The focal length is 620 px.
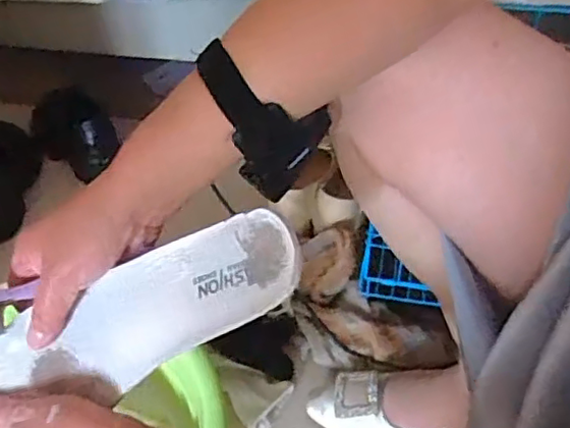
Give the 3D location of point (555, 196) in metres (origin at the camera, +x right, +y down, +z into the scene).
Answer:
(0.176, -0.012, 0.409)

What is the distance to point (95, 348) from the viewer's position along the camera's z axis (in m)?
0.38

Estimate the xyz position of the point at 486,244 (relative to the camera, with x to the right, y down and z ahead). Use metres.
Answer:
(0.135, 0.020, 0.420)

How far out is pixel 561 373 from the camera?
0.34 metres

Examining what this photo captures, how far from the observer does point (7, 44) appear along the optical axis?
3.708 ft

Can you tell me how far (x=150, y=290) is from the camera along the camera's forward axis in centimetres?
36.9

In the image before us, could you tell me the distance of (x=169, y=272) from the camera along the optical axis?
365mm

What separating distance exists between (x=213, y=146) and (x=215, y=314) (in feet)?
0.33

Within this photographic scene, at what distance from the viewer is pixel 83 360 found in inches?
15.03

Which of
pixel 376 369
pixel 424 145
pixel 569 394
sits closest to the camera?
pixel 569 394

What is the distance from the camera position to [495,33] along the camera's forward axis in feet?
1.31

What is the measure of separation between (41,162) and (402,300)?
2.157 feet

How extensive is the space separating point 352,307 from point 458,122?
389mm

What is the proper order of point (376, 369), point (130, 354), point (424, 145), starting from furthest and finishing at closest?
point (376, 369) → point (424, 145) → point (130, 354)

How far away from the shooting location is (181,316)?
0.36 metres

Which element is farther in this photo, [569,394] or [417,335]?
[417,335]

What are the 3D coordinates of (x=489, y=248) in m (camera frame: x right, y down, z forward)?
(0.137, 0.023, 0.420)

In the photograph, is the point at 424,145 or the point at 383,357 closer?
the point at 424,145

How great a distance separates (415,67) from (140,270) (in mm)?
214

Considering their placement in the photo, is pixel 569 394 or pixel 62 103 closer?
pixel 569 394

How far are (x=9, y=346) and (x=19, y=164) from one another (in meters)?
0.69

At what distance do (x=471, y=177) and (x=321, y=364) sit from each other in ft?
1.23

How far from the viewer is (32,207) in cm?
100.6
